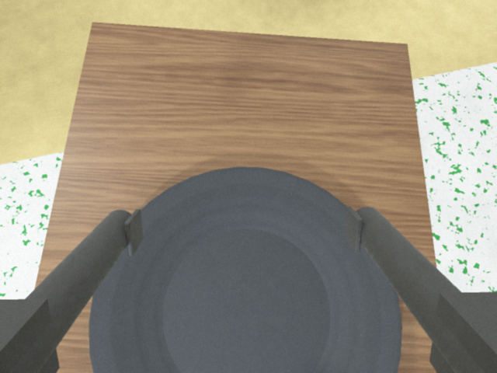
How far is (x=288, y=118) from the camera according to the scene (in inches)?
13.81

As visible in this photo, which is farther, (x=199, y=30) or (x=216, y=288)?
(x=199, y=30)

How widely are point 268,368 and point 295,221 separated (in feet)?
0.373

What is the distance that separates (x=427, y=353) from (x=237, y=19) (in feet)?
3.654

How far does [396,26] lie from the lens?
1198 mm

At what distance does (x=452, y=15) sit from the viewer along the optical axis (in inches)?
48.30

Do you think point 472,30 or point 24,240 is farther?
point 472,30

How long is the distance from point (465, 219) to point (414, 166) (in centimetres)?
6.4

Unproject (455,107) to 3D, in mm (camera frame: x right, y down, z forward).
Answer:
(205, -79, 368)

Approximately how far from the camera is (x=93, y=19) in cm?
113.9

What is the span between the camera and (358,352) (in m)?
0.275

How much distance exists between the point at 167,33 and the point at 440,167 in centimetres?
29.4

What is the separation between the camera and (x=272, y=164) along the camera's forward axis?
1.096 ft

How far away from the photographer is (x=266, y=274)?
29.8cm

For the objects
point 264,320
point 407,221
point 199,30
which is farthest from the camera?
point 199,30

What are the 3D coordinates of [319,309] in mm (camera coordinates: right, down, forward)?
(55, 96, 292)

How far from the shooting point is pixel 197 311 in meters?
0.286

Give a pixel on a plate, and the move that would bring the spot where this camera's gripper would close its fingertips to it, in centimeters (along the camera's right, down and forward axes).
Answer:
(244, 285), offset (-0.1, 6.2, 12.5)
